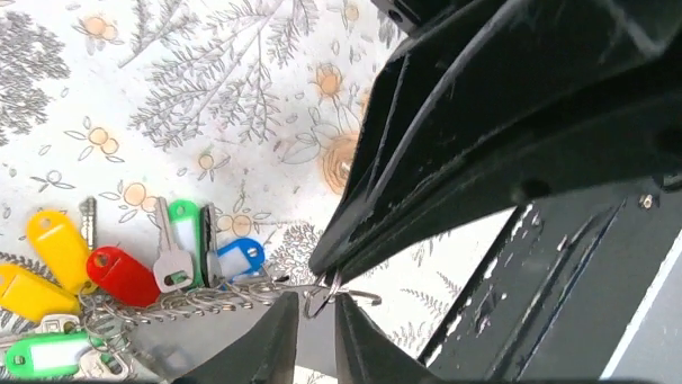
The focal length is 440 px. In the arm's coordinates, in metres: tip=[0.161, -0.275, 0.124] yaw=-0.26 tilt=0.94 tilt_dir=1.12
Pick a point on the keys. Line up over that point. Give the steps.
Keys: at (172, 268)
Where the gripper would land: (267, 283)
Error right in the picture ≈ -0.052 m
Error up in the picture ≈ 0.009 m
Picture right, in the arm's axes = (cos(yaw), sin(yaw)) = (cos(-0.26), sin(-0.26)) = (0.966, -0.257)
Picture up, in the arm's axes = (-sin(yaw), cos(yaw)) = (0.257, 0.966)
Move = error right × picture right + error up × picture up = -0.052 × (0.966, -0.257) + 0.009 × (0.257, 0.966) = (-0.048, 0.022) m
New position = tip + move = (0.161, -0.275) + (-0.048, 0.022) = (0.113, -0.253) m
Distance to move = √((-0.048)² + 0.022²) = 0.053 m
Already lined up (within 0.02 m)? 0.053 ≥ 0.02, so no
